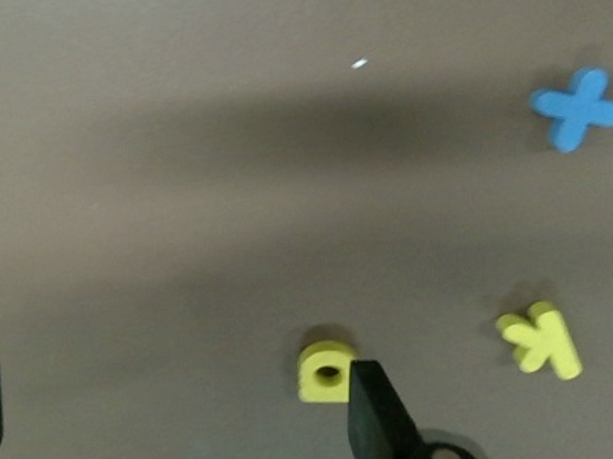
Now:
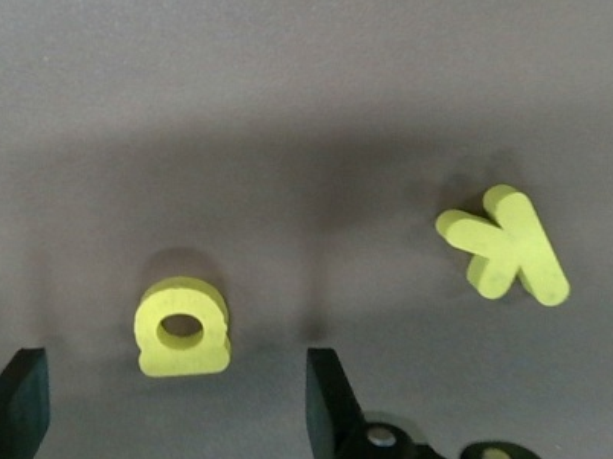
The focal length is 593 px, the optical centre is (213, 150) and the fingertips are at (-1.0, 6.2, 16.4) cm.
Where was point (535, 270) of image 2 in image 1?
[561, 357]
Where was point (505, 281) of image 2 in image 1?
[539, 362]
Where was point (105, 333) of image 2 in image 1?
[274, 371]
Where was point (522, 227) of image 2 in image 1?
[553, 332]
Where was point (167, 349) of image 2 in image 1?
[318, 386]
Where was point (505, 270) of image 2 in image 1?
[539, 356]
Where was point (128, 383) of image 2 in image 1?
[287, 404]
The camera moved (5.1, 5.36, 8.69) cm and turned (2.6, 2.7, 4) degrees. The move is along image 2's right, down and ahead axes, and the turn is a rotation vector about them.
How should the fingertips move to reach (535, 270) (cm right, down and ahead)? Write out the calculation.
Match in image 1: (561, 357)
Lens distortion: small
Without the rotation = (561, 357) rotated by (-2.6, -2.7, -4) degrees = (544, 358)
Disparity in y = 358 − 270 = 88 px
Pixels from centre = 358 − 150 = 208 px
Depth = (focal length × move down − pixels from centre × move ahead) / disparity = (593 × 5.36 − 208 × 8.69) / 88 = (3178.48 − 1807.52) / 88 = 1370.96 / 88 = 15.6 cm
Right of the camera = (x − centre x) × depth / focal length = (535 − 213) × 15.6 / 593 = 8.5 cm
Down from the camera = (y − centre y) × depth / focal length = (270 − 150) × 15.6 / 593 = 3.2 cm
From the fingertips = (right, down, depth) − fingertips = (8.5, 3.2, 15.6) − (-1.0, 6.2, 16.4) = (9.5, -3.0, -0.8) cm
Between the fingers? no
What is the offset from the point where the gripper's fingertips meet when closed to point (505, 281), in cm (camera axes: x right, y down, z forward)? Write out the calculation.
Match in image 1: (539, 362)
Lens distortion: small
Without the rotation = (539, 362) rotated by (-2.6, -2.7, -4) degrees = (523, 365)
Disparity in y = 365 − 281 = 84 px
Pixels from centre = 365 − 150 = 215 px
Depth = (focal length × move down − pixels from centre × move ahead) / disparity = (593 × 5.36 − 215 × 8.69) / 84 = (3178.48 − 1868.35) / 84 = 1310.13 / 84 = 15.6 cm
Right of the camera = (x − centre x) × depth / focal length = (505 − 213) × 15.6 / 593 = 7.7 cm
Down from the camera = (y − centre y) × depth / focal length = (281 − 150) × 15.6 / 593 = 3.4 cm
From the fingertips = (right, down, depth) − fingertips = (7.7, 3.4, 15.6) − (-1.0, 6.2, 16.4) = (8.7, -2.8, -0.8) cm
Between the fingers? no
